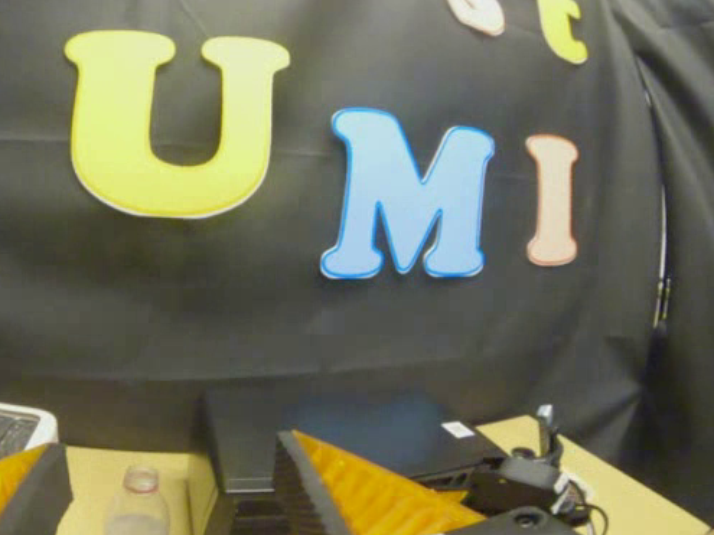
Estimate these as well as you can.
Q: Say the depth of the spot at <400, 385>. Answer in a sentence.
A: The spot at <400, 385> appears at a camera distance of 89.0 centimeters.
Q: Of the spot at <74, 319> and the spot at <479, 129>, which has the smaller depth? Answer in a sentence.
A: Comparing how far the spot at <74, 319> and the spot at <479, 129> are from the camera, the nearer is the spot at <74, 319>.
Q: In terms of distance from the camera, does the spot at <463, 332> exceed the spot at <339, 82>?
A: Yes
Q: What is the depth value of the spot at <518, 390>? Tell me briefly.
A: The depth of the spot at <518, 390> is 108.0 centimeters.
